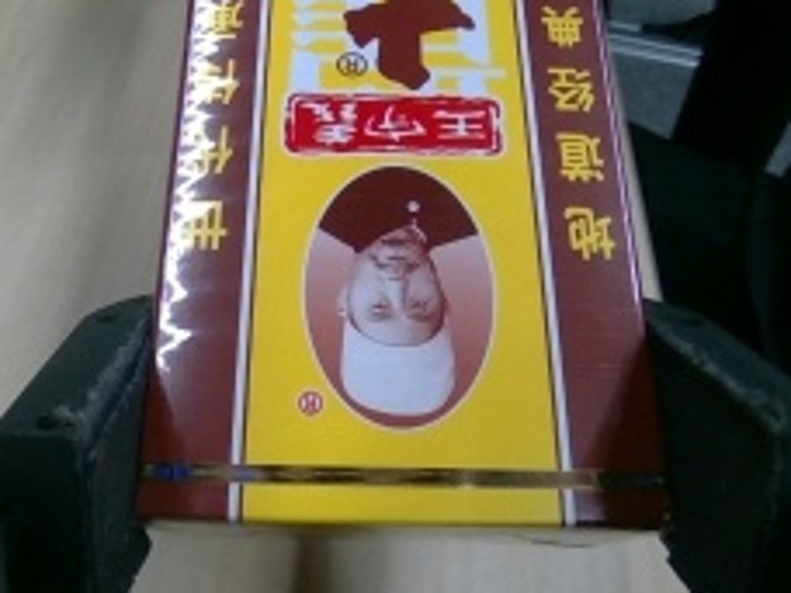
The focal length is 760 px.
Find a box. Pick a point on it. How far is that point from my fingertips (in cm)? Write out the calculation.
Where the fingertips would meet: pixel (386, 352), depth ≈ 11.4 cm
Box: pixel (400, 362), depth ≈ 7.9 cm
Forward = object depth − fingertip depth = 7.9 − 11.4 = -3.5 cm
Right of the fingertips ≈ -0.1 cm
Down from the fingertips ≈ -0.1 cm
Distance = √(forward² + right² + down²) = √((-3.5)² + (-0.1)² + (-0.1)²) = 3.5 cm
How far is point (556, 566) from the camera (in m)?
0.16
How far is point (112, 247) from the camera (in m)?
0.19
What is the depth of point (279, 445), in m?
0.08
